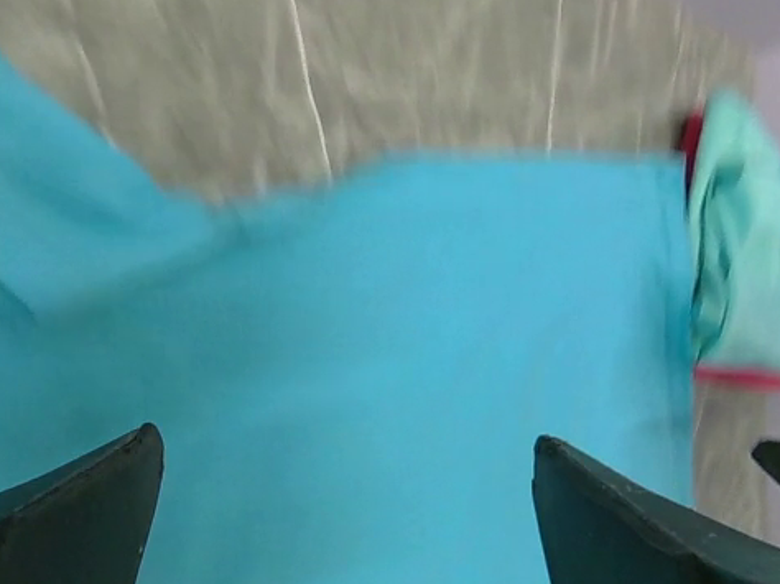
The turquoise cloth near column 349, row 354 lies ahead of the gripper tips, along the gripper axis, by 11.6 centimeters.
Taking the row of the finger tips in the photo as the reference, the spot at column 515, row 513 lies below it.
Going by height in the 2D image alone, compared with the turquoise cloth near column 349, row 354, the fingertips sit lower.
